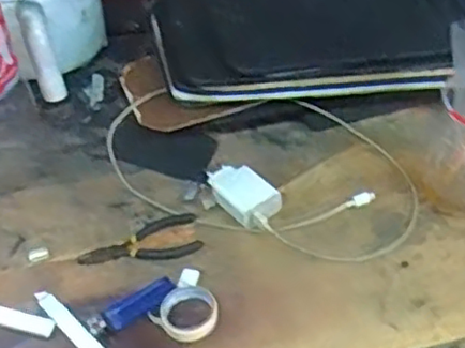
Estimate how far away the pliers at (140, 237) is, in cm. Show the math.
Edge pixels: (76, 260), (203, 243)
Physical span across the view ≈ 12.7 cm
Span in the image = √((203 − 76)² + (260 − 243)²) = 128 px
Focal length ≈ 690 px
Depth = focal length × physical span / span in the image = 690 × 12.7 / 128 = 68.5 cm
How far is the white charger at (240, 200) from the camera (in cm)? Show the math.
Edge pixels: (218, 169), (271, 217)
Physical span across the view ≈ 7.5 cm
Span in the image = √((271 − 218)² + (217 − 169)²) = 72 px
Depth = focal length × physical span / span in the image = 690 × 7.5 / 72 = 71.9 cm
